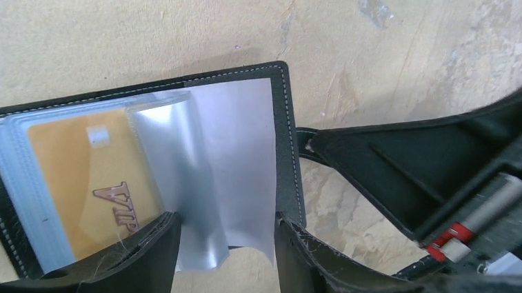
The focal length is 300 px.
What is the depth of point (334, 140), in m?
0.178
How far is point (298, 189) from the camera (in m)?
0.183
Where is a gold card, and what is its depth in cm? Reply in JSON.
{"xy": [89, 158], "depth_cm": 13.5}
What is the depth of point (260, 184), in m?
0.161
